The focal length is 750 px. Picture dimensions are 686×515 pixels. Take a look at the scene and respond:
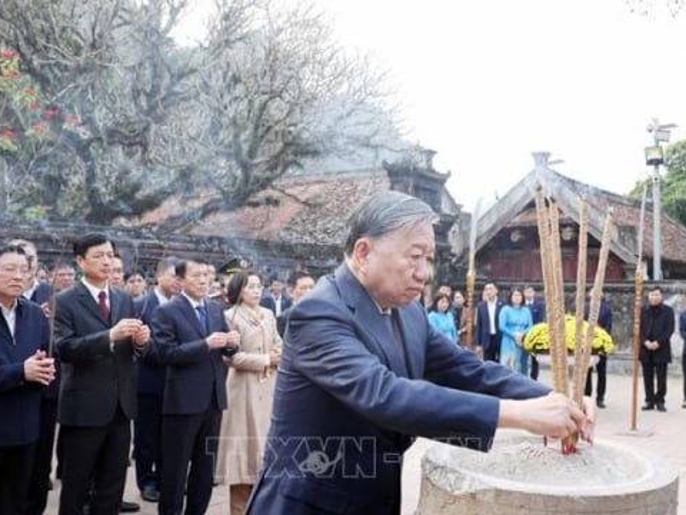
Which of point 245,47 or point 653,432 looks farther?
point 245,47

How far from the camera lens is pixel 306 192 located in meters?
20.8

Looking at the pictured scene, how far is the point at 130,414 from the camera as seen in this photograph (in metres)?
4.25

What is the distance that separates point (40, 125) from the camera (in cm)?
1153

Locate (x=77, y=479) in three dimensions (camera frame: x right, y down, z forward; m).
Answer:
(-1.40, 1.18, 4.02)

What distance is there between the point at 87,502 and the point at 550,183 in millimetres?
12234

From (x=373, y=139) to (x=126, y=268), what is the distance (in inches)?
346

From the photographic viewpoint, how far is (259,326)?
4959 millimetres

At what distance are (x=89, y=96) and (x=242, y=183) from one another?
131 inches

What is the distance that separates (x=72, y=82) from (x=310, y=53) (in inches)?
187

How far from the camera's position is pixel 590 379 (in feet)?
33.9

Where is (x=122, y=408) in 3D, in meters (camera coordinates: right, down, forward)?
(-1.23, 0.84, 4.20)

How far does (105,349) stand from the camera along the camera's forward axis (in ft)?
13.3

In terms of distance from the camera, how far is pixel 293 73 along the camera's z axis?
14.6 metres

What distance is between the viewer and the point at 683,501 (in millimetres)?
5400

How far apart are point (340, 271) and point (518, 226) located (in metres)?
14.7

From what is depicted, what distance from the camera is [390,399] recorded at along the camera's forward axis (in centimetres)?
162

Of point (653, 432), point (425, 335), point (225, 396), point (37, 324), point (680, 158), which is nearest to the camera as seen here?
point (425, 335)

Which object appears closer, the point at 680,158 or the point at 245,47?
the point at 245,47

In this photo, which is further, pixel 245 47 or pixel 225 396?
pixel 245 47

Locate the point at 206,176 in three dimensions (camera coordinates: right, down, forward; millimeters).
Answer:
(-2615, -1548, 14464)

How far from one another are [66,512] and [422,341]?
2735 mm

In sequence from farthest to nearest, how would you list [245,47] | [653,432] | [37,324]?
[245,47], [653,432], [37,324]
